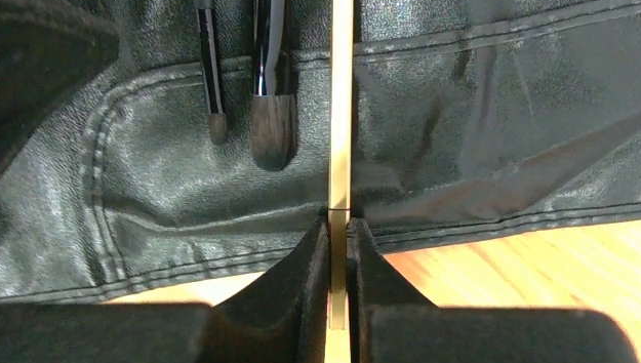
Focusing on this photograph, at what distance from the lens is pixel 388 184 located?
0.150 m

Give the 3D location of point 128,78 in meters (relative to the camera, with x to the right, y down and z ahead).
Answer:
(-0.060, -0.033, 0.143)

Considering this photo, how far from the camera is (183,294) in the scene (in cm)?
16.6

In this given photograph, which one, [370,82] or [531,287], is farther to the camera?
[531,287]

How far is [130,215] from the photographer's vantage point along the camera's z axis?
0.157 metres

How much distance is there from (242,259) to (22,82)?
3.45 inches

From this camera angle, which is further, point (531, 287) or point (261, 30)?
point (531, 287)

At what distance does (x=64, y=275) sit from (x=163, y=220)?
0.043 meters

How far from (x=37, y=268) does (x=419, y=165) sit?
0.139 metres

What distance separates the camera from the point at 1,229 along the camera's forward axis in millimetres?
160

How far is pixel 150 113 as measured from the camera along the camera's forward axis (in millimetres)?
146

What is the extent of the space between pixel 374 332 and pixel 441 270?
0.448ft

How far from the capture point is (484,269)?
16.0 centimetres

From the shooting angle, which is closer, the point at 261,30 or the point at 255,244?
the point at 261,30

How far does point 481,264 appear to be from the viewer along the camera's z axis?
159mm

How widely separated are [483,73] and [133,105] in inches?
4.45

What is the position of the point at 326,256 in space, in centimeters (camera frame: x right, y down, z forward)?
(0.2, 1.8, 10.6)

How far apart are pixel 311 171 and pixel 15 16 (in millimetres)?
90

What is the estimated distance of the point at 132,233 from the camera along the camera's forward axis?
0.523ft

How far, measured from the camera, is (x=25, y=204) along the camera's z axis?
0.157 metres

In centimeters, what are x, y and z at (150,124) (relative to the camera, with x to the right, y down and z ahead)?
(-5.4, -1.8, 14.7)
